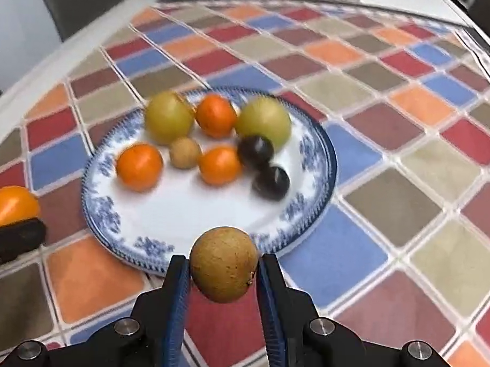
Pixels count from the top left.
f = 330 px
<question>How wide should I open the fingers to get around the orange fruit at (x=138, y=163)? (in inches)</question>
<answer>roughly 1.5 in</answer>
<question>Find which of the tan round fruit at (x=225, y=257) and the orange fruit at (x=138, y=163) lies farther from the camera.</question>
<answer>the orange fruit</answer>
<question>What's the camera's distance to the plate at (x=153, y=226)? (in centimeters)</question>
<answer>roughly 24.4 cm</answer>
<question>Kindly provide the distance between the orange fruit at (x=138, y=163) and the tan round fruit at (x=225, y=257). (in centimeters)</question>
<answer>roughly 16.4 cm</answer>
